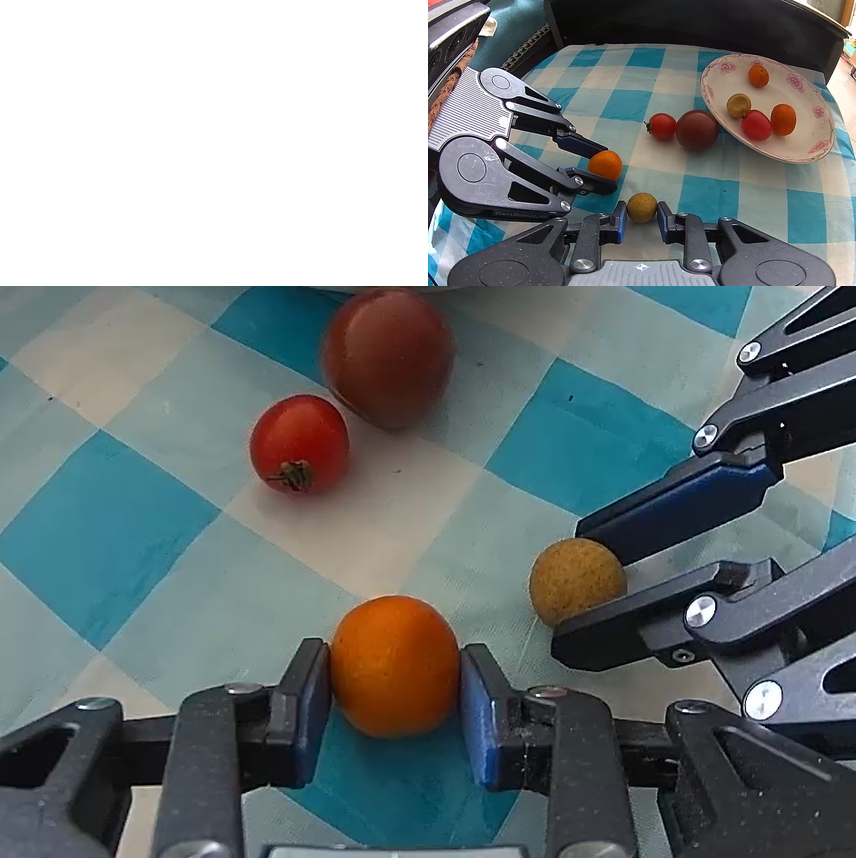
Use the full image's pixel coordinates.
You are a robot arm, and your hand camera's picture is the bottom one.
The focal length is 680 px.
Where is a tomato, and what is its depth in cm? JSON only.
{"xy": [299, 444], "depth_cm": 18.6}
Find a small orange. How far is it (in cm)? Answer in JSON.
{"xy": [395, 665], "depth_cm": 14.4}
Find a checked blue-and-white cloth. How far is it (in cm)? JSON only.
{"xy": [42, 524], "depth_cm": 19.0}
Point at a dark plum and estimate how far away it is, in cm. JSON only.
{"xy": [389, 357], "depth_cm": 19.0}
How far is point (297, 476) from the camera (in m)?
0.18
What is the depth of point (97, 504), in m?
0.20
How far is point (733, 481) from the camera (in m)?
0.14
